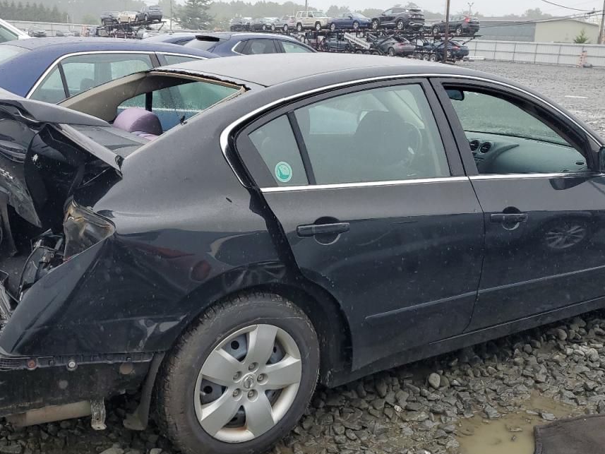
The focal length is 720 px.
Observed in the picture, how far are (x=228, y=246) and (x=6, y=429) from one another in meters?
1.40

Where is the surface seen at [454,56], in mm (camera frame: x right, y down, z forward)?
(8039, -8985, 38810)

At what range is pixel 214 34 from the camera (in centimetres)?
1194

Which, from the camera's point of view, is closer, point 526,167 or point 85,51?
point 526,167

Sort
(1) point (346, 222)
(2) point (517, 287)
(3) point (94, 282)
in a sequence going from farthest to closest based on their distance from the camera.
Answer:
(2) point (517, 287) → (1) point (346, 222) → (3) point (94, 282)

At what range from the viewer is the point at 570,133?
396cm

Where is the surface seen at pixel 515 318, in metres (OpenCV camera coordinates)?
(1.11, 0.47, 3.75)

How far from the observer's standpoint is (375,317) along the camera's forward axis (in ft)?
10.4

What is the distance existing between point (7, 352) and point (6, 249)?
3.79 ft

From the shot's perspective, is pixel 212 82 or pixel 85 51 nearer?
pixel 212 82

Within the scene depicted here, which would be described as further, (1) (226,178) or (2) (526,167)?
(2) (526,167)

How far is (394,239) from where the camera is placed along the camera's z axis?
10.3ft

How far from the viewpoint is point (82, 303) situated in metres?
2.55

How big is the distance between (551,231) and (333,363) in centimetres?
137

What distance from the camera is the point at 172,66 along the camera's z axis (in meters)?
3.92

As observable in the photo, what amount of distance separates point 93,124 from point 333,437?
1.72 metres

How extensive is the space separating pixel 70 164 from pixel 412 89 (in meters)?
1.61

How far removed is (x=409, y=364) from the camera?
13.0ft

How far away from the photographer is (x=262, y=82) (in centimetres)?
318

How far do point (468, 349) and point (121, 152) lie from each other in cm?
234

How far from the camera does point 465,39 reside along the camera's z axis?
165 feet

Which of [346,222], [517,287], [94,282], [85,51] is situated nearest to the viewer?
[94,282]

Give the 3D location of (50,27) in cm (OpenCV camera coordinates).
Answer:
(-1595, -1262, 4661)
